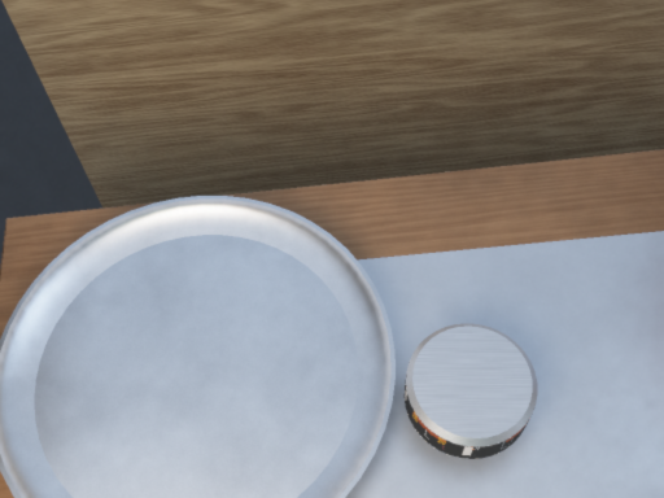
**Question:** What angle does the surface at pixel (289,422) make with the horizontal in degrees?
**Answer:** 0

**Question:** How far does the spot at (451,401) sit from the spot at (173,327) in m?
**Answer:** 0.206

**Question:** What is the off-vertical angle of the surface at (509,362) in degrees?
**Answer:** 90

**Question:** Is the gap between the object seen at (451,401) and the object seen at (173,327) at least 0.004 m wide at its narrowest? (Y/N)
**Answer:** Y.

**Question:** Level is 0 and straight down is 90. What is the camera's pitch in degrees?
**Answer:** 59

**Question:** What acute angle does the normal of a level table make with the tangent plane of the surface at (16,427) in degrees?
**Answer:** 61

